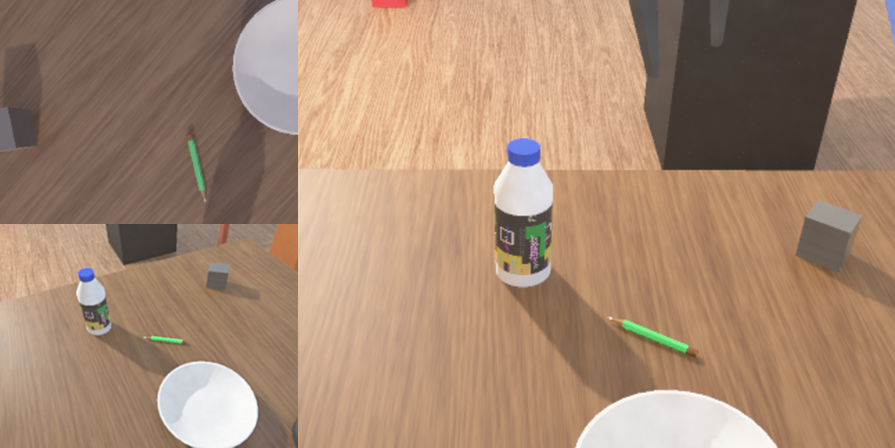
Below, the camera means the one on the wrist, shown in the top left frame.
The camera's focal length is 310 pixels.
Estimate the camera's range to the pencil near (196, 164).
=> approximately 39.0 centimeters
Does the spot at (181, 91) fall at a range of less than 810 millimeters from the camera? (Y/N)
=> Y
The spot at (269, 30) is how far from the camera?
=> approximately 38.4 centimeters
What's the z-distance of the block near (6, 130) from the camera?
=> approximately 38.4 centimeters
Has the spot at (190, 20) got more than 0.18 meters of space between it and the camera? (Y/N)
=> Y
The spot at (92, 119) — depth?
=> approximately 42.2 centimeters
